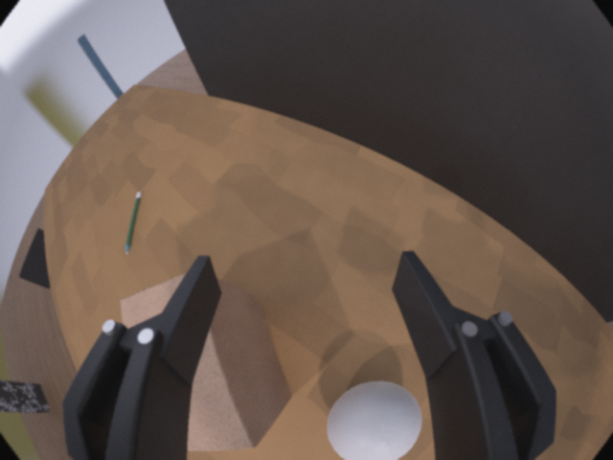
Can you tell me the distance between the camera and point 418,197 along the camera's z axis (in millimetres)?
217

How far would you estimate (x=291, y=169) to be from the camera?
25.0cm

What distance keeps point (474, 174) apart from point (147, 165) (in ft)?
2.16

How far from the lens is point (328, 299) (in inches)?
7.42

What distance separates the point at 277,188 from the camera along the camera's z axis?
0.24 meters

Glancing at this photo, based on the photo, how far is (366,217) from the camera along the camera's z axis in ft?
0.71

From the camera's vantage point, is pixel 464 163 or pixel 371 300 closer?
pixel 371 300

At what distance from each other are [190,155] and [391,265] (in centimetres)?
29.6

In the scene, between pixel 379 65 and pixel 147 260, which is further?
pixel 379 65

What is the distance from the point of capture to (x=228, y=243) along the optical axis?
8.73 inches

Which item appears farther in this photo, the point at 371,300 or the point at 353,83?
the point at 353,83

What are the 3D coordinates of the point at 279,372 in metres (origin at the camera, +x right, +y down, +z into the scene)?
(-0.022, 0.114, 0.158)

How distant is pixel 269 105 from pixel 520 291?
80.7cm

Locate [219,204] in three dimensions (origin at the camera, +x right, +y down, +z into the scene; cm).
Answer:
(-9.8, -2.9, 24.3)

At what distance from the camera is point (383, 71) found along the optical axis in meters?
0.37

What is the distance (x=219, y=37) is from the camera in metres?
0.50

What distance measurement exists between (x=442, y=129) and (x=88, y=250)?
70.4 cm
